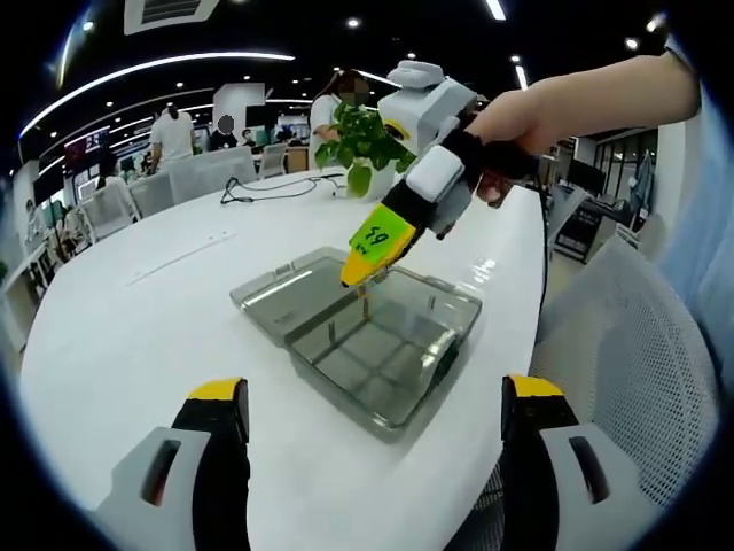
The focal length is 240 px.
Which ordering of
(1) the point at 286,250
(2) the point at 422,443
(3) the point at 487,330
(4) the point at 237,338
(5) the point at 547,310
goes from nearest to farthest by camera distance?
(2) the point at 422,443 → (4) the point at 237,338 → (3) the point at 487,330 → (5) the point at 547,310 → (1) the point at 286,250

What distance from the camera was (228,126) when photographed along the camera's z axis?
263.4 cm

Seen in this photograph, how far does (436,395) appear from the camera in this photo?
0.189 m

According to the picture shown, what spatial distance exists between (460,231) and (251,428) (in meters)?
0.532

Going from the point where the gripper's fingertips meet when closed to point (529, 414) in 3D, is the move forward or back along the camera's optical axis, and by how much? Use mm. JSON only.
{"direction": "back", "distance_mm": 49}

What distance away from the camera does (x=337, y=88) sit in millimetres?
1282

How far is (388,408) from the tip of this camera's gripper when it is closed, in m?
0.081

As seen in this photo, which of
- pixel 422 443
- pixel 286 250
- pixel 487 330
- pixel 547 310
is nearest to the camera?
pixel 422 443

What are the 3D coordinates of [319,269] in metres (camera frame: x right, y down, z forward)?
(-0.070, -0.006, 0.309)

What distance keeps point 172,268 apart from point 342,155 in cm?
50.5

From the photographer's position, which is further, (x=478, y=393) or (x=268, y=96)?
(x=268, y=96)

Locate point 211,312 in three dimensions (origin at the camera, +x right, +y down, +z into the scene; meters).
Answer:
(-0.206, 0.049, 0.256)

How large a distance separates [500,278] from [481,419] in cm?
25.6

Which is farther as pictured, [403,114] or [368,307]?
[368,307]

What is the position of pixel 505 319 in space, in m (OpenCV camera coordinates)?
(0.170, 0.059, 0.274)

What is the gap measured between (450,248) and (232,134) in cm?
382.3

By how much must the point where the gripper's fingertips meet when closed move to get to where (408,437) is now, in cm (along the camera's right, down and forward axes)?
(2.4, 6.8, 3.9)

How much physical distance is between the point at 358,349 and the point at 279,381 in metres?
0.084

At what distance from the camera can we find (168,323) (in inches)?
8.95

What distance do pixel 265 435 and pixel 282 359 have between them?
3.20 inches

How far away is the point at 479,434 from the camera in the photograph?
15.2 centimetres

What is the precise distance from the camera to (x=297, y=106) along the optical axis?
4.287m

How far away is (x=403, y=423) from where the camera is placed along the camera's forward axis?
12.8 cm

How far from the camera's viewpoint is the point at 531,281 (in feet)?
1.165

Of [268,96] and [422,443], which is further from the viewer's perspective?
[268,96]

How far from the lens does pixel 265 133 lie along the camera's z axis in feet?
9.803

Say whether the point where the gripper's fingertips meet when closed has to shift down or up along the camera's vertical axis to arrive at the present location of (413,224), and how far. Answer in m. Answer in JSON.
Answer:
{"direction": "up", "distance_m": 0.092}
